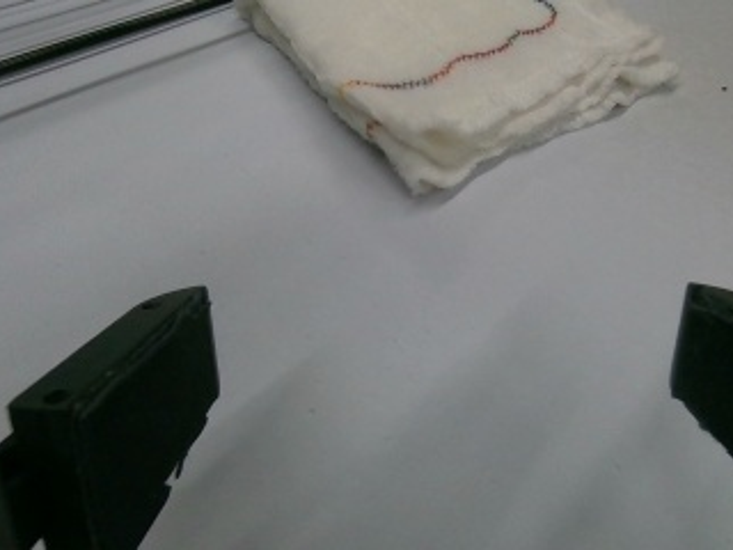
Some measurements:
How far from the camera would you say point x=237, y=331 is? No need to be exact.
Estimated at 13 cm.
What's the depth of point x=298, y=239 in this frame? No need to be exact.
It's roughly 15 cm from the lens.
what is distance of point x=312, y=195 to the camera
No need to be exact.
I'd say 16 cm.
Does point x=635, y=218 appear closer to the camera than point x=566, y=427 in this picture? (Y/N)
N
Compare point x=406, y=124 with point x=592, y=514: which one is closer to the camera?
Should be point x=592, y=514.
Estimate the true distance between point x=406, y=124 and point x=635, y=218. No need to be exact.
Roughly 8 cm in a straight line.
